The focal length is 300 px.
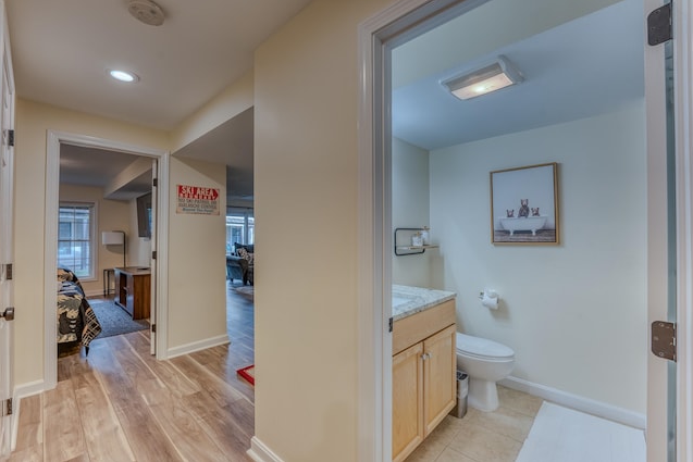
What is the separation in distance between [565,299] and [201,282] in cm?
349

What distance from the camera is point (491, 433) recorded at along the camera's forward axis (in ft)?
6.49

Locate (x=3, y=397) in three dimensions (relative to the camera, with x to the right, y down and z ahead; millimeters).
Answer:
(-1755, 852, 1536)

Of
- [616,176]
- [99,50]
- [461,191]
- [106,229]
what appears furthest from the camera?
[106,229]

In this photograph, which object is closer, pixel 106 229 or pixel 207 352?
pixel 207 352

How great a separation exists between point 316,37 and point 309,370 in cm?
154

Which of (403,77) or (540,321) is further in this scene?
(540,321)

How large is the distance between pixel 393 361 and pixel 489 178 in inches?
82.1

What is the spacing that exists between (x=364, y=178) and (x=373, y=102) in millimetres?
288

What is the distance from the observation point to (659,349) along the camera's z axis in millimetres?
674

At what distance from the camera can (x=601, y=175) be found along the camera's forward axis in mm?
2257

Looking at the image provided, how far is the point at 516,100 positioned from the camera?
2.08 metres

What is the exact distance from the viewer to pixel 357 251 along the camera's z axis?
118 cm

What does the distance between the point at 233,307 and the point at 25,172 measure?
3.53m

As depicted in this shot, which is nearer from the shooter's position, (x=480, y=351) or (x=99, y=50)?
(x=99, y=50)

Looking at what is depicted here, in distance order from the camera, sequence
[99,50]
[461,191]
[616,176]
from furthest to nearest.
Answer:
[461,191] > [616,176] > [99,50]

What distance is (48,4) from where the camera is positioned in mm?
1391

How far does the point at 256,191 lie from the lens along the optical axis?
1728 mm

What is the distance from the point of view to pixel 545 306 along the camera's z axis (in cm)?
251

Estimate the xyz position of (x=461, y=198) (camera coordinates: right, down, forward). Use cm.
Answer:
(115, -33, 298)

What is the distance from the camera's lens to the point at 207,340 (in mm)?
3358

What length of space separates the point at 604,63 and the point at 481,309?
206cm

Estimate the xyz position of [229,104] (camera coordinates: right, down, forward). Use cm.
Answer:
(-85, -92, 218)
